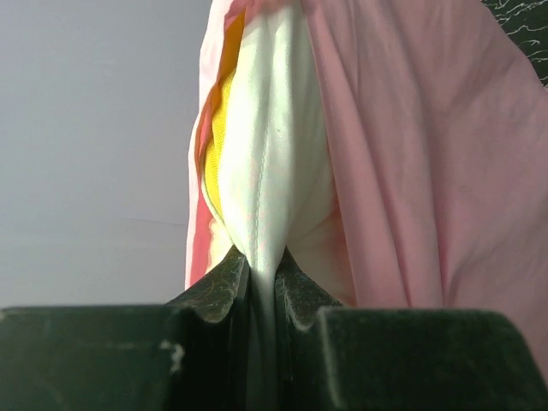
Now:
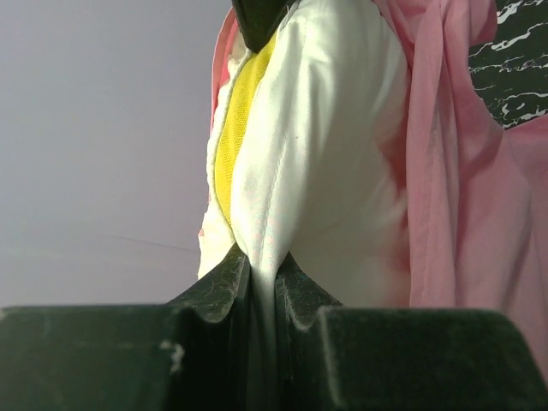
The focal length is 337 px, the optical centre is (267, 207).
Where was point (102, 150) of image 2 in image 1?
[112, 127]
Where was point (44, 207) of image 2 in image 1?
[59, 191]
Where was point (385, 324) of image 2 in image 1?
on the gripper
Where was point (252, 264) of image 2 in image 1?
moved
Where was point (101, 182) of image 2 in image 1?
[114, 162]
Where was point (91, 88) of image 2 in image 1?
[94, 60]
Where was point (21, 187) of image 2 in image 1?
[34, 171]
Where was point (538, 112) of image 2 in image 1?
out of view
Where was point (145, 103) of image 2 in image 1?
[153, 72]
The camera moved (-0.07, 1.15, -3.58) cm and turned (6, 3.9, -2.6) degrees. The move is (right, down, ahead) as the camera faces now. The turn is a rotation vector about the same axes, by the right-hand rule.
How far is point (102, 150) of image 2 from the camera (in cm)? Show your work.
In image 1: (112, 127)
Lens distortion: small
Without the rotation = (112, 127) rotated by (-6, -3.9, 2.6) degrees = (90, 154)
Parallax in x = 90 - 102 = -12 px
Pixels from centre = 90 - 267 = -177 px
Depth = (focal length * move right - pixels from centre * move ahead) / parallax = (337 * (-0.07) - (-177) * (-3.58)) / (-12) = (-23.59 - 633.66) / (-12) = -657.25 / (-12) = 54.8 cm
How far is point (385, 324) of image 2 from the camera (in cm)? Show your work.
In image 1: it moves with the camera, so can't triangulate
Depth ~ 3.2 cm
